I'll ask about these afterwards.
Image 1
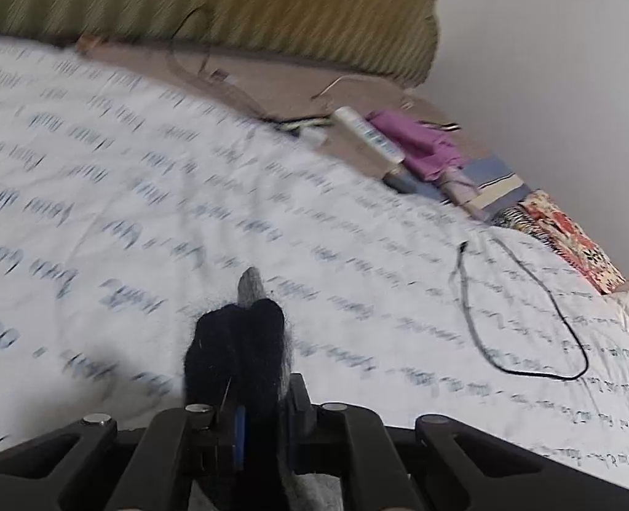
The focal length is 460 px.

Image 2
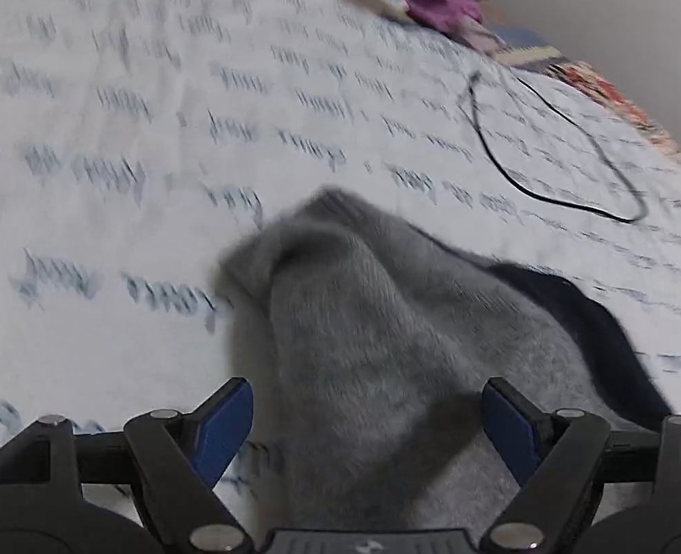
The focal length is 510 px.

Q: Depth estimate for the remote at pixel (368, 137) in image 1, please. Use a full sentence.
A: Along the camera's viewing axis, the remote at pixel (368, 137) in image 1 is 0.915 meters out.
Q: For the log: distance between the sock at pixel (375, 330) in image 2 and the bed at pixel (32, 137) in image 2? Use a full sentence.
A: The distance separating the sock at pixel (375, 330) in image 2 and the bed at pixel (32, 137) in image 2 is roughly 0.199 meters.
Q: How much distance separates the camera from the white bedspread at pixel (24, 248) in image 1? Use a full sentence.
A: The white bedspread at pixel (24, 248) in image 1 sits 0.285 meters from the camera.
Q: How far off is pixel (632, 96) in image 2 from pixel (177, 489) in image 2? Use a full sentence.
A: Going straight from pixel (177, 489) in image 2 to pixel (632, 96) in image 2 covers 2.176 meters.
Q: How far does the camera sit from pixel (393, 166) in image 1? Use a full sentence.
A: The picture puts pixel (393, 166) in image 1 at a depth of 0.894 meters.
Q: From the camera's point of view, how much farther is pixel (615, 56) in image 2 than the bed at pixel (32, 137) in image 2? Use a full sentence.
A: Relative to the bed at pixel (32, 137) in image 2, pixel (615, 56) in image 2 is further back by 1.474 meters.
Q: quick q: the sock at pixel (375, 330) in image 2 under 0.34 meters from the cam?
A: Yep.
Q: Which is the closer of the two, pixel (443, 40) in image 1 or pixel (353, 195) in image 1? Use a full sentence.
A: Checking pixel (443, 40) in image 1 against pixel (353, 195) in image 1, the one with less depth is pixel (353, 195) in image 1.
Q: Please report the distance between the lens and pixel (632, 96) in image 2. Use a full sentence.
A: Seen from the camera, pixel (632, 96) in image 2 lies at a depth of 1.732 meters.
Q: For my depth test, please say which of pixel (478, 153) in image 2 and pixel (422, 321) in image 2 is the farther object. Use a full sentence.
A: Between pixel (478, 153) in image 2 and pixel (422, 321) in image 2, the more distant from the lens is pixel (478, 153) in image 2.
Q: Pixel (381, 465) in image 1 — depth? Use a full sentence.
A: Along the camera's viewing axis, pixel (381, 465) in image 1 is 0.074 meters out.
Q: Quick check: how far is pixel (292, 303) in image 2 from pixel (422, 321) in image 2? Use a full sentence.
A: The Euclidean distance from pixel (292, 303) in image 2 to pixel (422, 321) in image 2 measures 0.049 meters.
